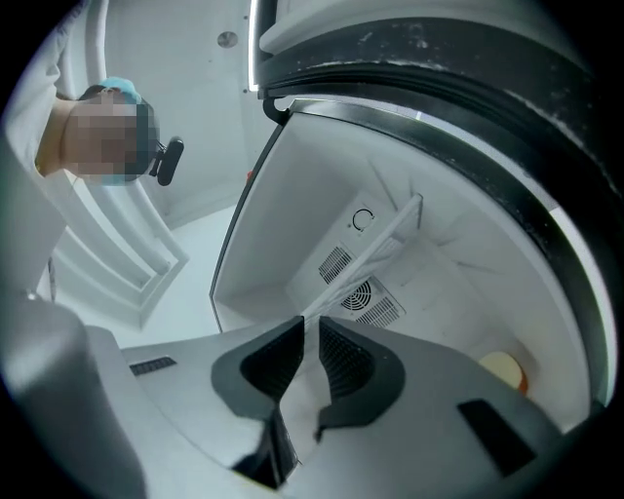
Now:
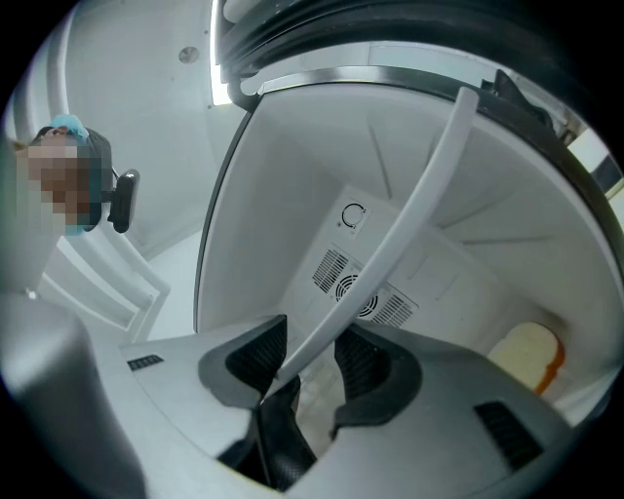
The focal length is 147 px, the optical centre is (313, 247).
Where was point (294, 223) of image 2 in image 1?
[309, 219]
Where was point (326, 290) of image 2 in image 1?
[328, 282]
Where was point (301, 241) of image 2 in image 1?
[314, 235]
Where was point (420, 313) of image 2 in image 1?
[406, 318]
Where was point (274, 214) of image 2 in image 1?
[292, 211]
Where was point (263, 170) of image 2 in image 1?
[287, 175]
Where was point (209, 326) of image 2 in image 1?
[223, 295]
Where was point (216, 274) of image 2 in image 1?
[239, 252]
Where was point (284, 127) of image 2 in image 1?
[307, 142]
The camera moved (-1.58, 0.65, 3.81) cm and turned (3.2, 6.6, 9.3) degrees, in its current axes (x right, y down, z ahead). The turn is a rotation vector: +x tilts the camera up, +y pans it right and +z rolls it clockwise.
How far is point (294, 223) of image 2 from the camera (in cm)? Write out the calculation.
Same point in image 1: (309, 219)
Lens distortion: small
Without the rotation = (309, 219) rotated by (-3.2, -6.6, -9.3) degrees = (288, 230)
Parallax in y = 230 − 223 = 7 px, too small to triangulate
Depth by eye ≈ 24.0 cm
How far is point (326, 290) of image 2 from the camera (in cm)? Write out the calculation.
Same point in image 1: (328, 282)
Lens distortion: small
Without the rotation = (328, 282) rotated by (-3.2, -6.6, -9.3) degrees = (317, 289)
Parallax in x = 317 − 326 = -9 px, too small to triangulate
Depth by eye ≈ 29.7 cm
